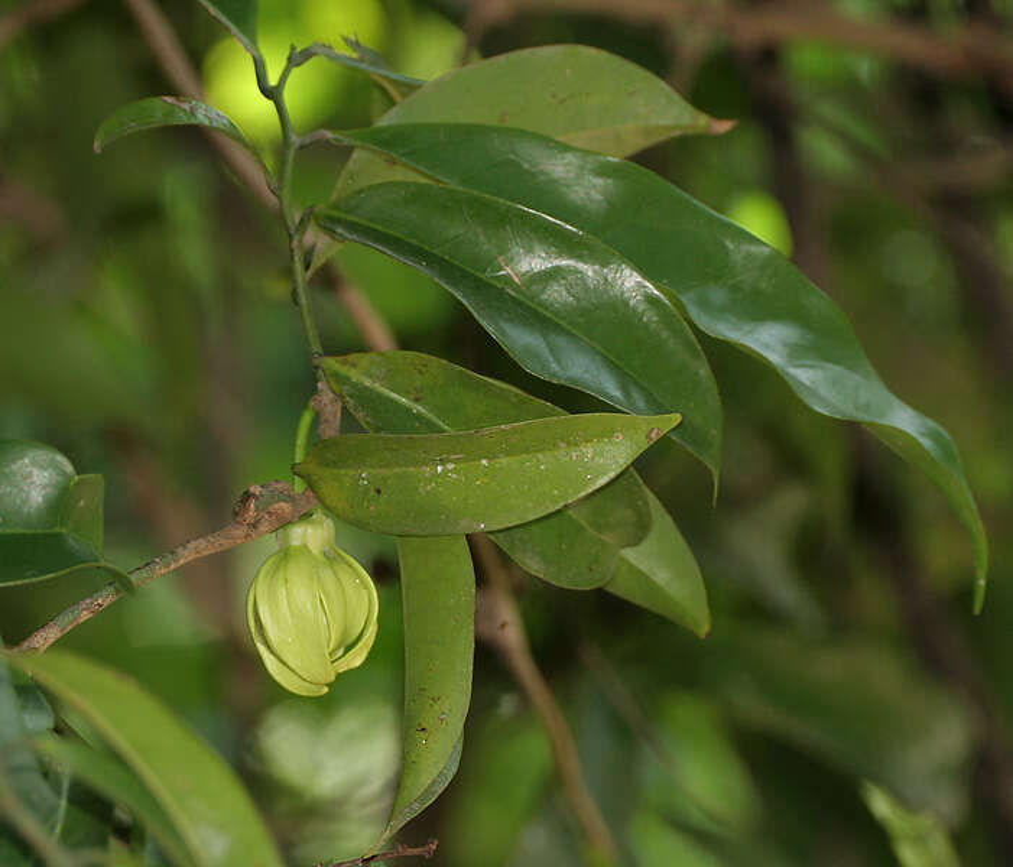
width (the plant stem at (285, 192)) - 0.3 cm.
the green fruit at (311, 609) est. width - 2.6 cm.
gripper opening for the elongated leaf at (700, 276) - 3.9 cm.
